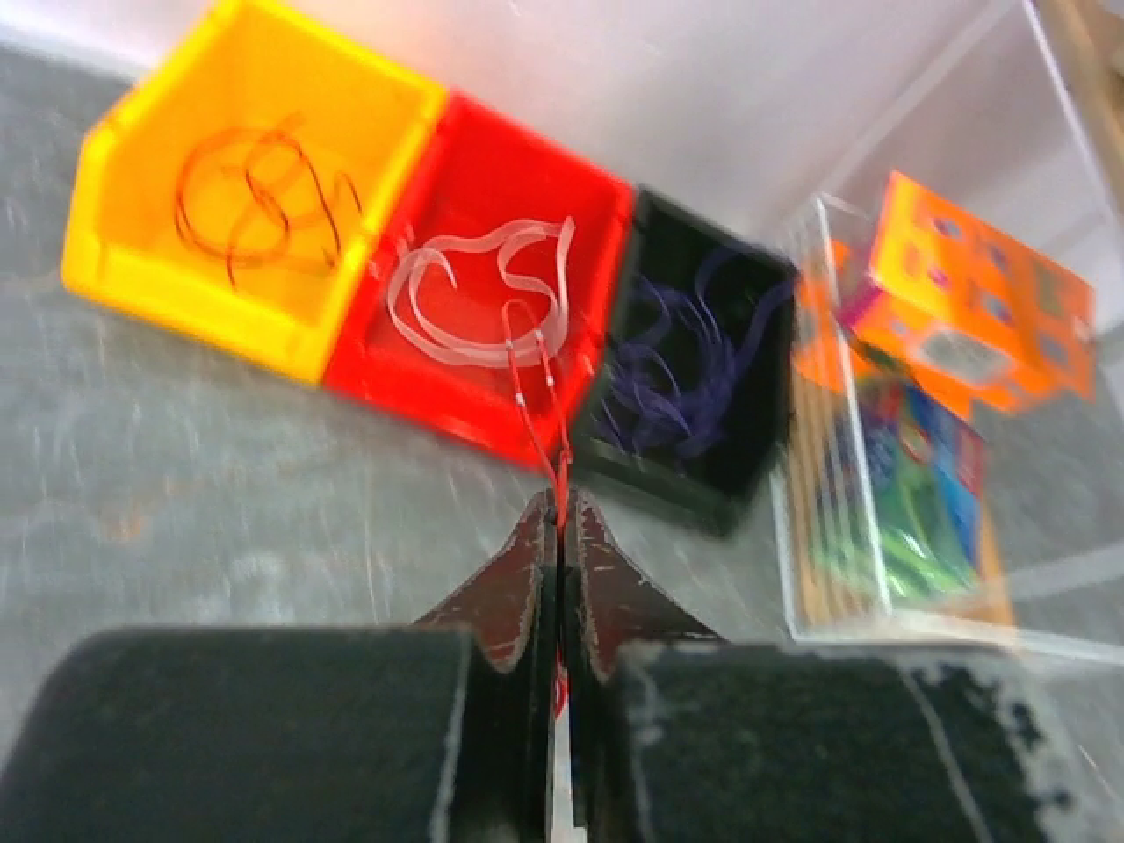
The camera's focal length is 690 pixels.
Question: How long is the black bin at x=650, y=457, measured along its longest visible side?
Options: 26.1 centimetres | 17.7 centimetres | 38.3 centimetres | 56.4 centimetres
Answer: 17.7 centimetres

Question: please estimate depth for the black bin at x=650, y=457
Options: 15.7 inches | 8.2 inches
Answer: 15.7 inches

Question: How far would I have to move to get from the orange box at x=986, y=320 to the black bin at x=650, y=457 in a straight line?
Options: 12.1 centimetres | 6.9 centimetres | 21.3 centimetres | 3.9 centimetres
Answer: 21.3 centimetres

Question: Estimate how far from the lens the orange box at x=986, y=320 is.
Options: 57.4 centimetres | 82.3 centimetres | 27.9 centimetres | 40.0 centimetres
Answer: 40.0 centimetres

